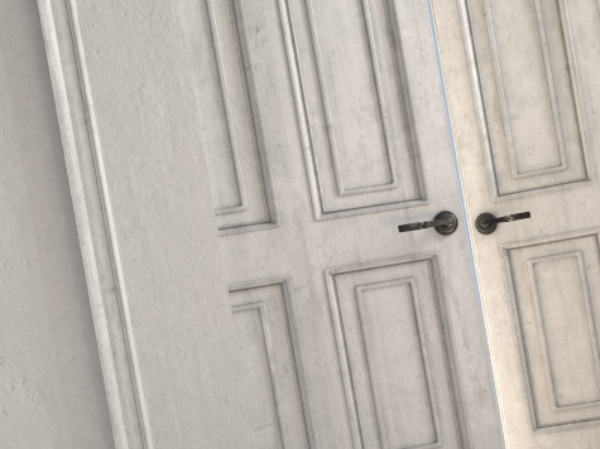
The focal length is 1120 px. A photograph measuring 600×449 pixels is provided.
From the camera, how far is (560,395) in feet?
12.9

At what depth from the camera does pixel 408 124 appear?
3.67 meters

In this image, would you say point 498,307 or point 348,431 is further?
point 498,307

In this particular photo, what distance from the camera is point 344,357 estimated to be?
357 cm

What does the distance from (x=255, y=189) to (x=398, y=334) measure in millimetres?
650

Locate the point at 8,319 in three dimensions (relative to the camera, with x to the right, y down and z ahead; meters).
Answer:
(-0.87, 0.29, 3.47)

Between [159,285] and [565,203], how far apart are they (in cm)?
146

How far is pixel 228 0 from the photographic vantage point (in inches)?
144

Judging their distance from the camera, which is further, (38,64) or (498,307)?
(498,307)

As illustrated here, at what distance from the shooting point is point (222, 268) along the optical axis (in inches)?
139

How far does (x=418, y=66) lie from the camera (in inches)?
145

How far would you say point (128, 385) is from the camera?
3.47 meters

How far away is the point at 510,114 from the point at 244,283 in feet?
3.94

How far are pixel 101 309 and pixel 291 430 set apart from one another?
0.69 meters

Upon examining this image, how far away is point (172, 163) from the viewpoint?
140 inches

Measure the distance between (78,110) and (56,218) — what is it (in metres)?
0.34

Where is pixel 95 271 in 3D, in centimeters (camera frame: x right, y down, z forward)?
(-61, 15, 347)

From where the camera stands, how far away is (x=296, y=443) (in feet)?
11.6

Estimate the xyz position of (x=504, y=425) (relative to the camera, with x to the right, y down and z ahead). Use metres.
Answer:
(0.75, 0.73, 4.01)

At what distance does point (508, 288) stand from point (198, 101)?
1.28 metres

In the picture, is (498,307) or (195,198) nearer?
(195,198)
